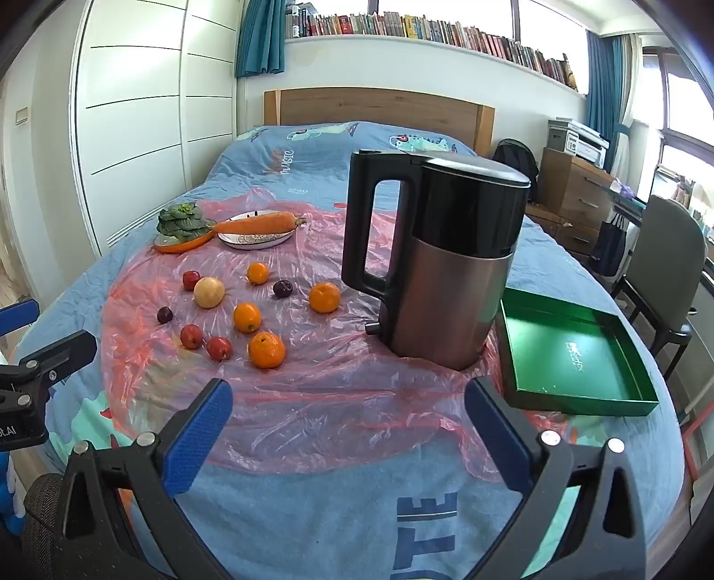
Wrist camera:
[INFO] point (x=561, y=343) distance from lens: 13.3 inches.
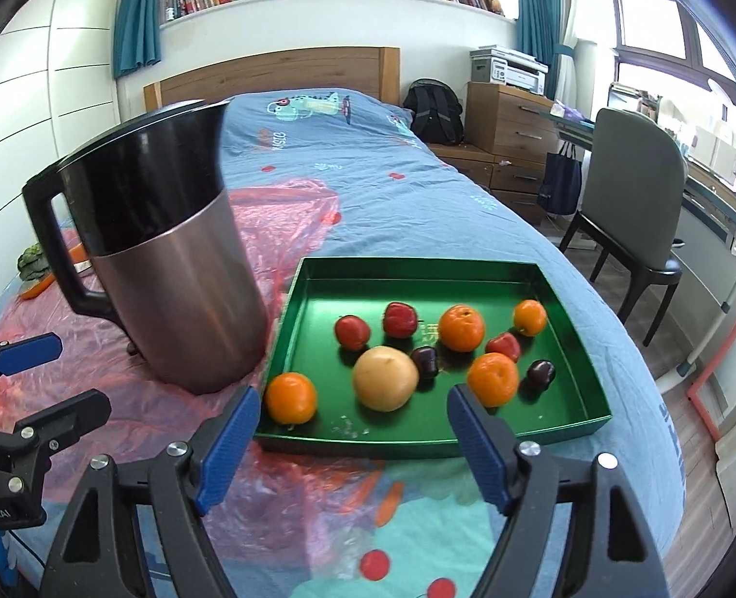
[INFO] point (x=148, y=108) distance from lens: 46.1 inches.
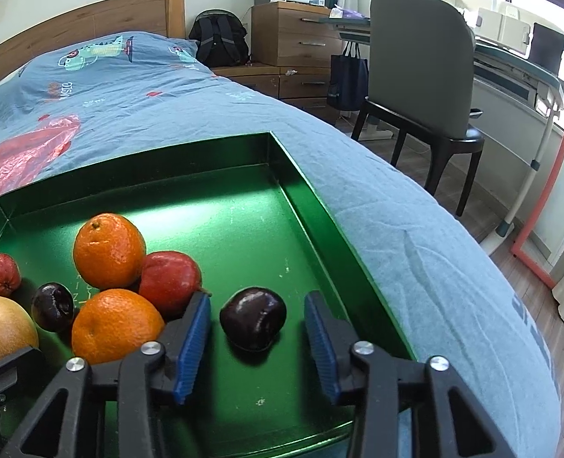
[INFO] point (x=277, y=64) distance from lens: 51.6 inches.
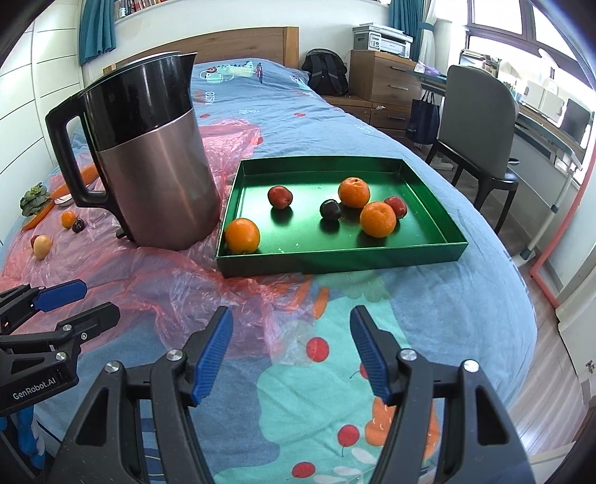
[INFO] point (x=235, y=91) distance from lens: 38.8 inches.
